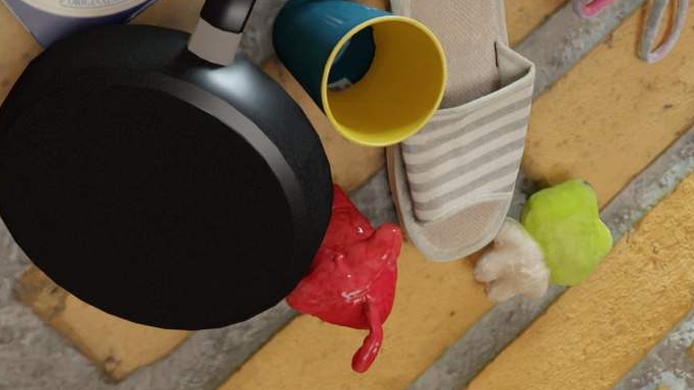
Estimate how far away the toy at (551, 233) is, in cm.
74.2
